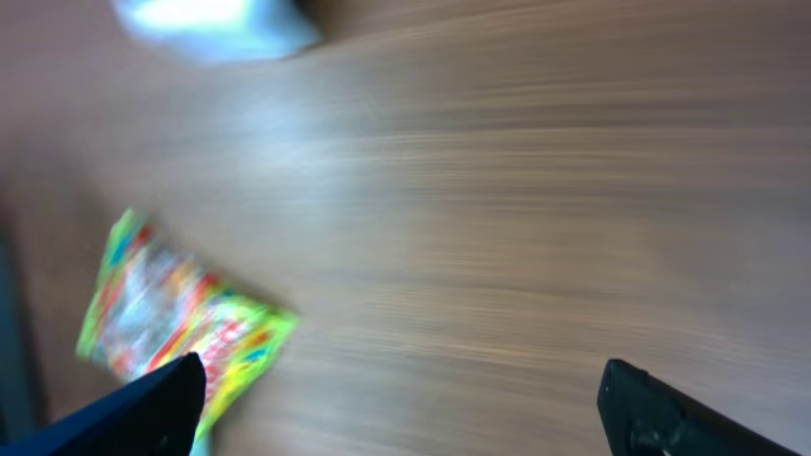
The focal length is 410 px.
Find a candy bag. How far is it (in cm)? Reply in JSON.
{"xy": [167, 312], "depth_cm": 32.7}
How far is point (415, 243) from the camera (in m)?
0.28
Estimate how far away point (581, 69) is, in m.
0.23
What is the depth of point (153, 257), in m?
0.34
